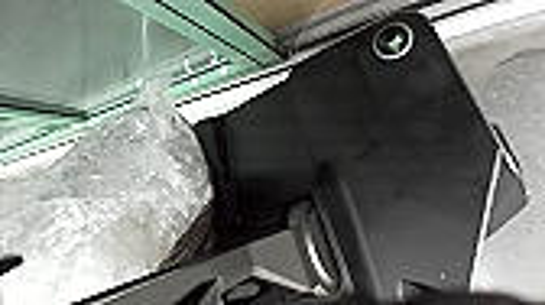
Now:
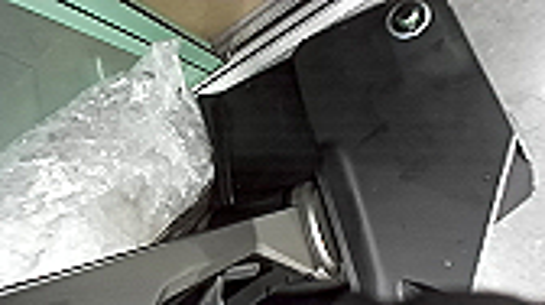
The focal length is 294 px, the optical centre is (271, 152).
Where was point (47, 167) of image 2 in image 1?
[62, 203]
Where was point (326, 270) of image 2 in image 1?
[323, 286]
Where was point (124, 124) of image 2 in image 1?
[128, 157]
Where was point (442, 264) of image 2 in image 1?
[438, 277]
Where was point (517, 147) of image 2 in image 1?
[503, 161]
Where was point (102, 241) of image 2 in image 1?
[113, 266]
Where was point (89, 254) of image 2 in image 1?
[102, 280]
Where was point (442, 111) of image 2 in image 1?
[430, 128]
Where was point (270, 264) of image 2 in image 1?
[267, 284]
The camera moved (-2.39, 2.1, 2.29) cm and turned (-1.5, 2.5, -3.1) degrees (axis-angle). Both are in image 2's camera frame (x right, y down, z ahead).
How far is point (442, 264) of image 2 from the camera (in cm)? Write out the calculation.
Match in image 1: (438, 277)
Lens distortion: small
Without the rotation = (438, 277) rotated by (1.5, -2.5, 3.1) degrees = (413, 273)
Parallax in x = 413 − 442 = -29 px
Pixels from centre = 413 − 271 = 142 px
Depth = (focal length × move right − pixels from centre × move ahead) ÷ parallax = (294 × (-2.39) − 142 × 2.29) ÷ (-29) = (-702.66 − 325.18) ÷ (-29) = -1027.84 ÷ (-29) = 35.4 cm
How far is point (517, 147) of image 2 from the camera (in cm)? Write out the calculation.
Match in image 1: (503, 161)
Lens distortion: small
Without the rotation = (503, 161) rotated by (1.5, -2.5, 3.1) degrees = (482, 165)
Parallax in x = 482 − 517 = -35 px
Pixels from centre = 482 − 271 = 211 px
Depth = (focal length × move right − pixels from centre × move ahead) ÷ parallax = (294 × (-2.39) − 211 × 2.29) ÷ (-35) = (-702.66 − 483.19) ÷ (-35) = -1185.85 ÷ (-35) = 33.9 cm
